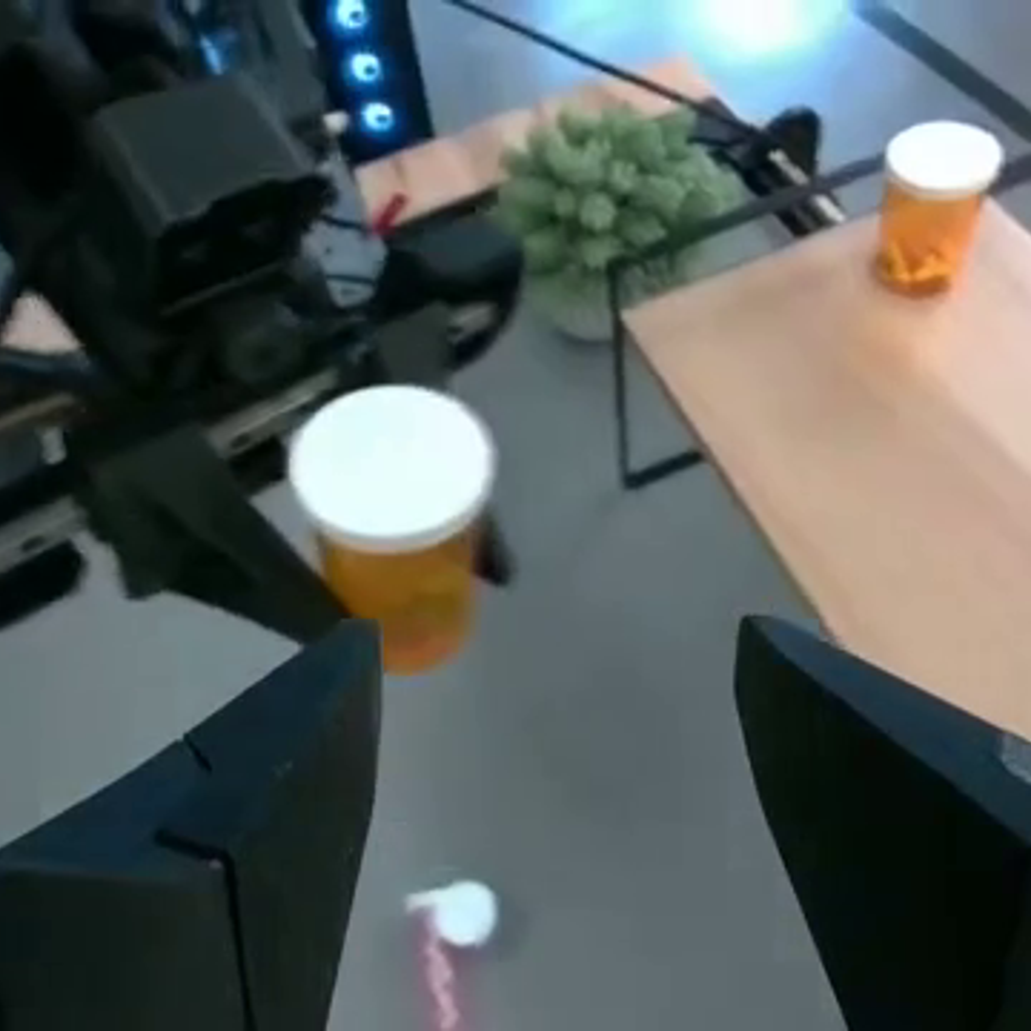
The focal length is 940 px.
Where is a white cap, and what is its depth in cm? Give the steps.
Pixel: (393, 459)
Edges: (290, 469), (494, 469)
Size in pixels = 494 - 290 = 204 px
Real size ≈ 4.6 cm
Distance from the camera = focal length * real size / size in pixels = 940 * 4.6 / 204 = 21.2 cm
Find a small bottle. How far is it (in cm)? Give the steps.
Pixel: (946, 153)
Edges: (900, 289), (955, 123)
Size in pixels = sqrt((955 - 900)^2 + (289 - 123)^2) = 175 px
Real size ≈ 7.3 cm
Distance from the camera = focal length * real size / size in pixels = 940 * 7.3 / 175 = 39.2 cm
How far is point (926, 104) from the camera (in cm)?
207.3
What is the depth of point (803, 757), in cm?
9.0
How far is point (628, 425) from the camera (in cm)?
61.2
